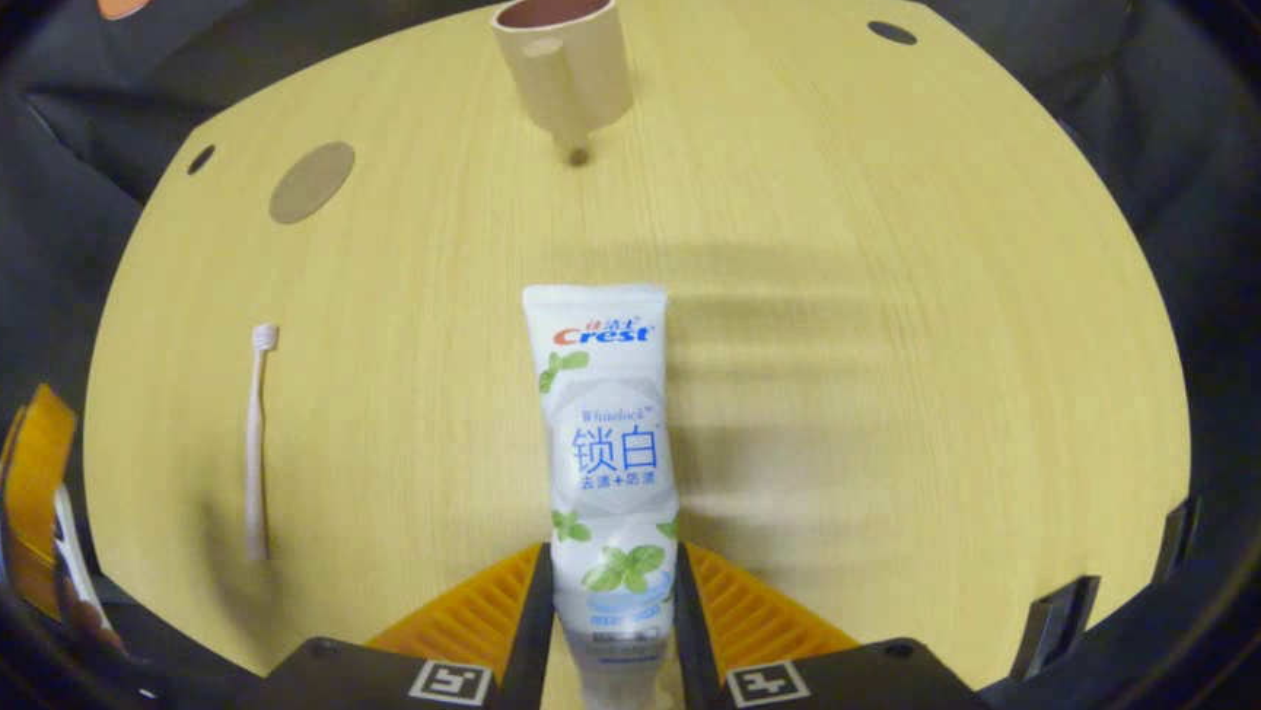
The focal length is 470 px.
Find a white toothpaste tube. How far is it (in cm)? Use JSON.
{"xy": [601, 426], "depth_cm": 11.6}
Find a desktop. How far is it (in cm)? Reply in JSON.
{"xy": [916, 324], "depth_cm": 22.6}
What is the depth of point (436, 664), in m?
0.06
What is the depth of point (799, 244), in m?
0.25
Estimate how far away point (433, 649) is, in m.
0.07
